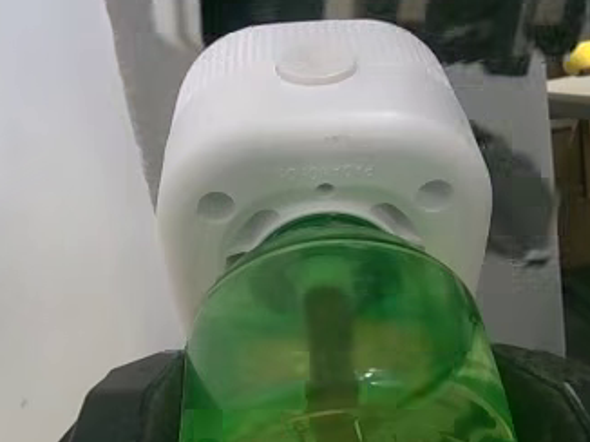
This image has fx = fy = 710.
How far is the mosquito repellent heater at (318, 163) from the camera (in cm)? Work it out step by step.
Physical size: about 4.8 cm
Opposite edges: (159, 183), (476, 145)
Apparent size = sqrt((476 - 159)^2 + (183 - 145)^2) = 319 px
Depth = focal length * physical size / apparent size = 710 * 4.8 / 319 = 10.7 cm
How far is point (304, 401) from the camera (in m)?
0.08
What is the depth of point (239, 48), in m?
0.13
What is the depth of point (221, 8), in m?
0.18
